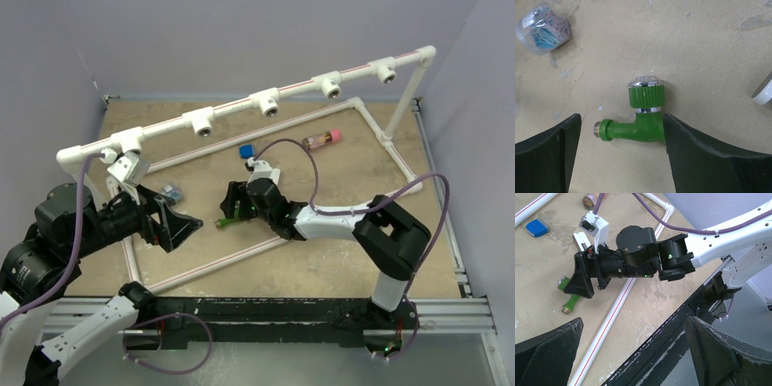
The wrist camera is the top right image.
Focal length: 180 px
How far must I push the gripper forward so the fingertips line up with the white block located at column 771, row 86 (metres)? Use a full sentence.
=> The approach-axis offset between the TCP and the white block located at column 771, row 86 is 0.009 m.
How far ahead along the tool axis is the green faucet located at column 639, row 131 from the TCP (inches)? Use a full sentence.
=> In the gripper's forward direction, the gap from the tips to the green faucet located at column 639, row 131 measures 0.3 in.
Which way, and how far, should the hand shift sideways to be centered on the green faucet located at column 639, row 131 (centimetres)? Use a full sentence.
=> The sideways correction needed to align the end effector with the green faucet located at column 639, row 131 is 1.8 cm right.
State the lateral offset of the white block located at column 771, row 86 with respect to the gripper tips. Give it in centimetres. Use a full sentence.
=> The horizontal offset in the image from the tool tip to the white block located at column 771, row 86 is 11.6 cm right.
